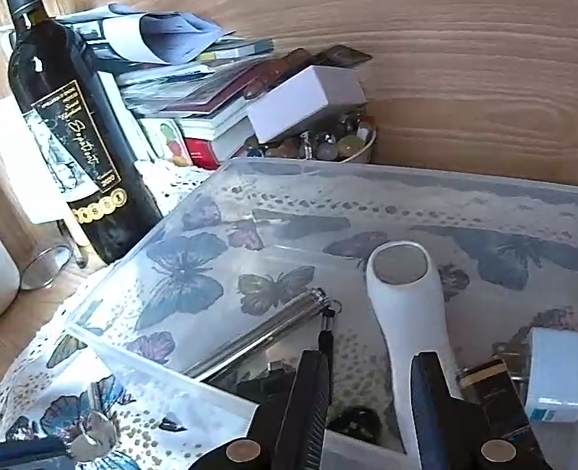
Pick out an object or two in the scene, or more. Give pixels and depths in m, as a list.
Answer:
- keys (91,431): 0.236 m
- white box (304,94): 0.323 m
- silver rod (261,333): 0.251 m
- white charger (558,372): 0.154 m

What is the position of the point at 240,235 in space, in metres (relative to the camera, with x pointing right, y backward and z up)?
(-0.038, -0.347, 0.000)

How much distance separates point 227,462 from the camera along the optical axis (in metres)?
0.074

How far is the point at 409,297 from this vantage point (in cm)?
21.0

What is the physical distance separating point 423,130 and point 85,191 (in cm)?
28.7

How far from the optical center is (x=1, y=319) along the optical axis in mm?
377

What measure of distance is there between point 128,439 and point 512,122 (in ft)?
1.148

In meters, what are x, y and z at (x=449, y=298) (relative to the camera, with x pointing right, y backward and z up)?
(0.094, -0.247, -0.037)

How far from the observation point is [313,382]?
0.332 feet

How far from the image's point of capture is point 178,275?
32.6 centimetres

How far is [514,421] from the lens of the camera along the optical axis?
153 millimetres

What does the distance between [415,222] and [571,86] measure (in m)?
0.161

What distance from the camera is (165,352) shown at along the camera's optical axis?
27.1 cm

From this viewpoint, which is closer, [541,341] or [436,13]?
[541,341]

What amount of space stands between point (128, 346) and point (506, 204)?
283mm

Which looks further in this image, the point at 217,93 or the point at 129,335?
the point at 217,93

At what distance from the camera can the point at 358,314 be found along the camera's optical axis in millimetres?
257

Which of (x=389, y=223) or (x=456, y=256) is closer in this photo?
(x=456, y=256)
